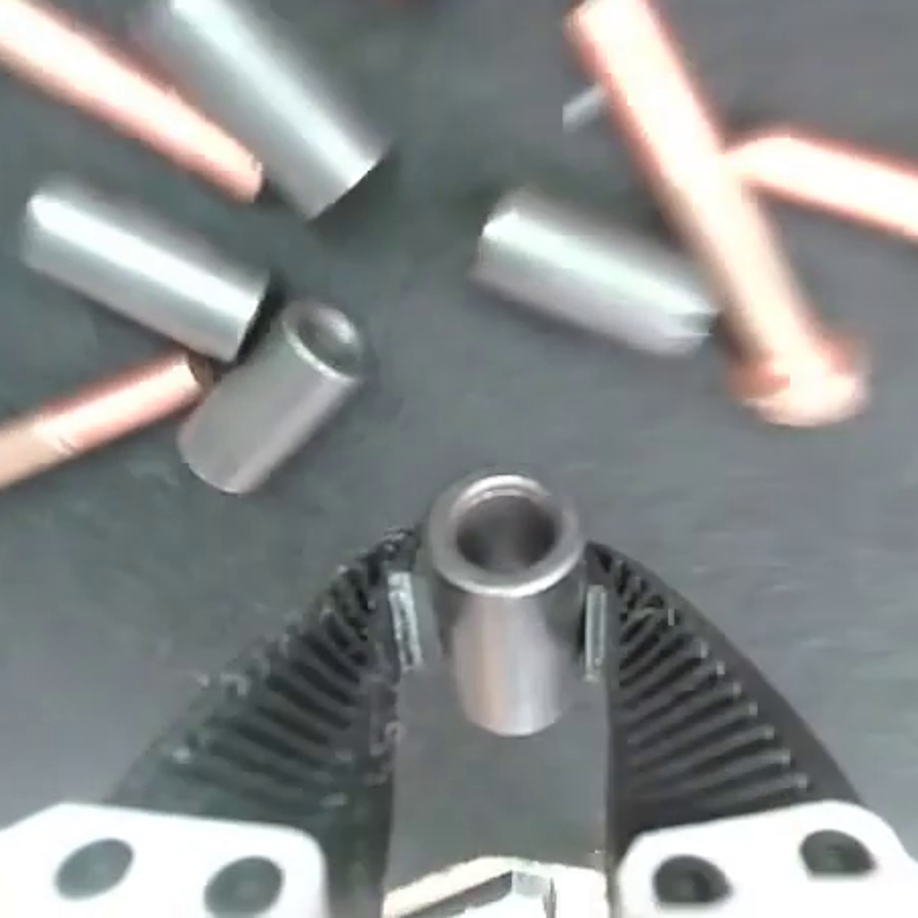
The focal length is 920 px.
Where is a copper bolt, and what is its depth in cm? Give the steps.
Location: (799, 374)
Endpoints: (583, 4), (823, 421)
Span in pixels = √((823 − 583)² + (421 − 4)²) = 481 px
Actual span ≈ 7.8 cm
Depth = focal length × actual span / span in pixels = 920 × 7.8 / 481 = 14.9 cm
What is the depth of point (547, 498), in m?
0.12
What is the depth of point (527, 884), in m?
0.27
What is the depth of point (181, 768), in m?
0.09
